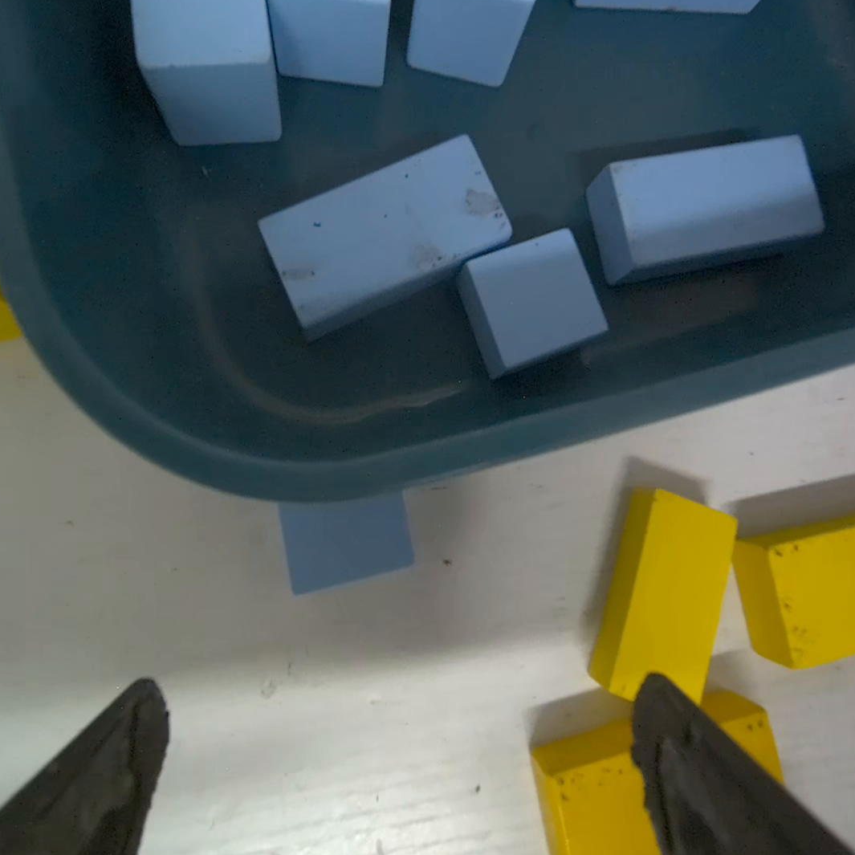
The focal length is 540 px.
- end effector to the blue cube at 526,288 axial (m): 0.075
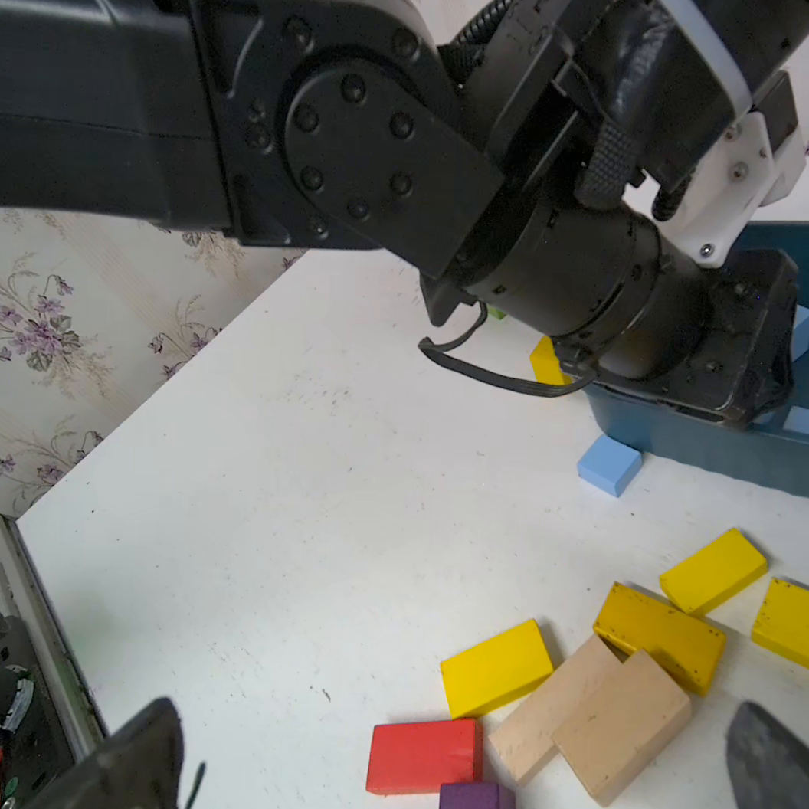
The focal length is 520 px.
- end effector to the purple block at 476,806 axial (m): 0.079
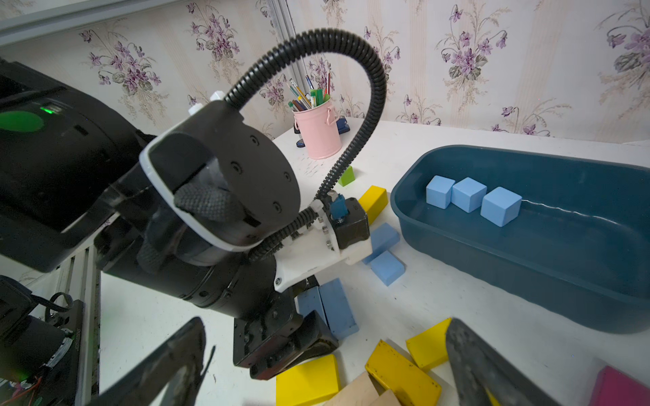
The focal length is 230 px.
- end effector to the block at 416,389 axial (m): 0.043
